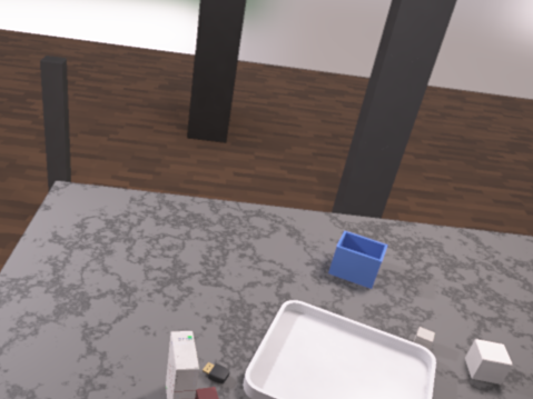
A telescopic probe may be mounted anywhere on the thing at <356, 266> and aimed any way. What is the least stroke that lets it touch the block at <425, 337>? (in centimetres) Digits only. 10.5
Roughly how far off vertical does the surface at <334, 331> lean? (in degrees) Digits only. 89
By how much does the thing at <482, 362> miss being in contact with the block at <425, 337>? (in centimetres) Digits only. 4.5
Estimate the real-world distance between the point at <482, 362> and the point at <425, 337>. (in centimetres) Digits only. 7.1
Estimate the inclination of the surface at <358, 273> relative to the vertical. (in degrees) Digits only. 0
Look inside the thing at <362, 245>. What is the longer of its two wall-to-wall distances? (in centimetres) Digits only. 6.1
